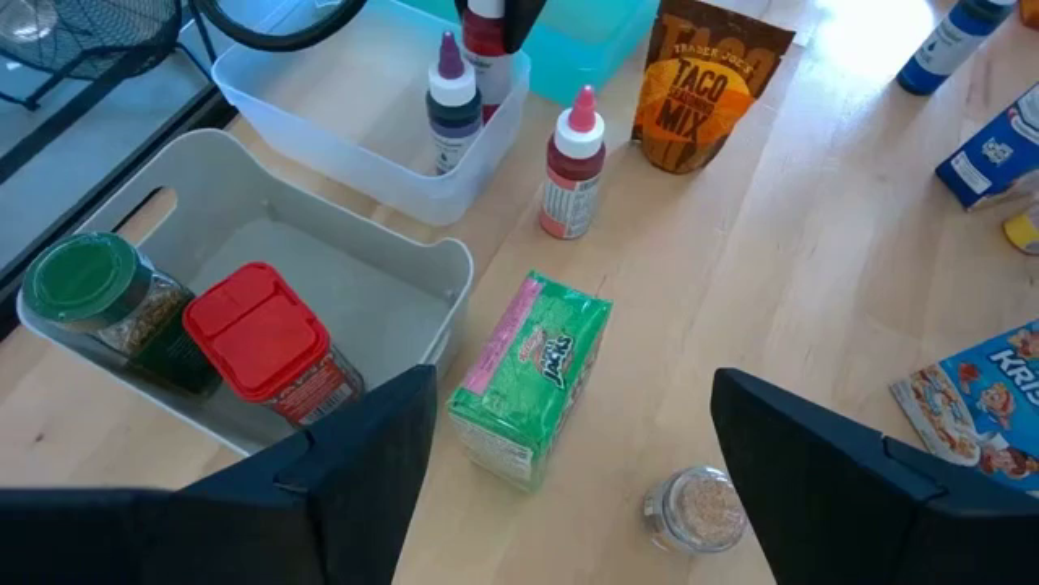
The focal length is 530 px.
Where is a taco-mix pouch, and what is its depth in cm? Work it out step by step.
Position in the image: (716, 49)
Opposite edges: (644, 72), (749, 107)
Apparent size = sqrt((749 - 644)^2 + (107 - 72)^2) = 111 px
Physical size: about 7.2 cm
Distance from the camera = focal length * physical size / apparent size = 530 * 7.2 / 111 = 34.4 cm
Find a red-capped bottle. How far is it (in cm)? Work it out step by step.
Position in the image: (569, 203)
Opposite edges: (548, 159), (602, 165)
Apparent size = sqrt((602 - 548)^2 + (165 - 159)^2) = 54 px
Physical size: about 3.2 cm
Distance from the camera = focal length * physical size / apparent size = 530 * 3.2 / 54 = 31.4 cm
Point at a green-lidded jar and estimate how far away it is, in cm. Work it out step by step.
Position in the image: (94, 290)
Opposite edges: (112, 347), (155, 268)
Apparent size = sqrt((155 - 112)^2 + (347 - 268)^2) = 90 px
Physical size: about 3.9 cm
Distance from the camera = focal length * physical size / apparent size = 530 * 3.9 / 90 = 23.0 cm
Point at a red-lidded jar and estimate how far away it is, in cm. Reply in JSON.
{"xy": [257, 332], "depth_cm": 24.3}
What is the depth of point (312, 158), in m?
0.367
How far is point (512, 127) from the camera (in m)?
0.385
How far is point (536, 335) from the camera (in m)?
0.207
